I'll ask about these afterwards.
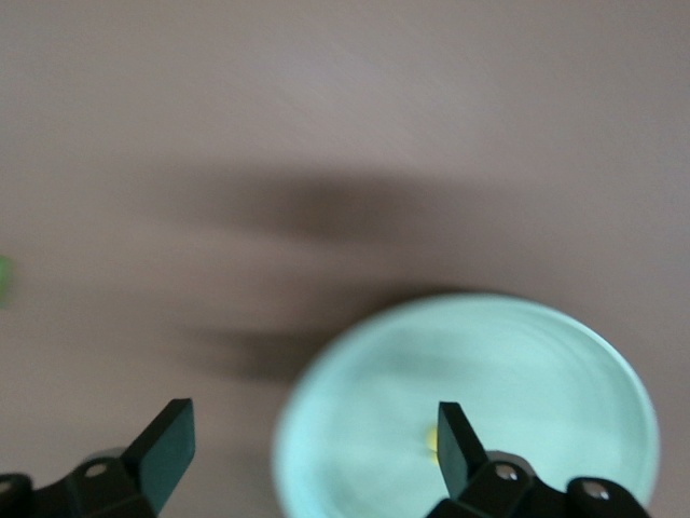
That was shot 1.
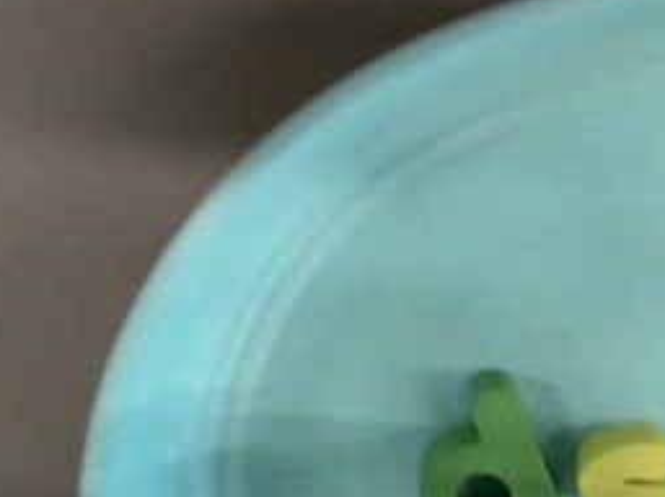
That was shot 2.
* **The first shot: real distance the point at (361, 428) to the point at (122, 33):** 24 centimeters
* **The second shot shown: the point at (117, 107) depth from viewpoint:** 18 centimeters
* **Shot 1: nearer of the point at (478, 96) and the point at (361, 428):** the point at (478, 96)
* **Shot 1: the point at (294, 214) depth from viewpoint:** 22 centimeters
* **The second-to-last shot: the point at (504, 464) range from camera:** 11 centimeters
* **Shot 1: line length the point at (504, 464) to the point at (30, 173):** 25 centimeters
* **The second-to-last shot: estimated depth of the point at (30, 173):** 22 centimeters
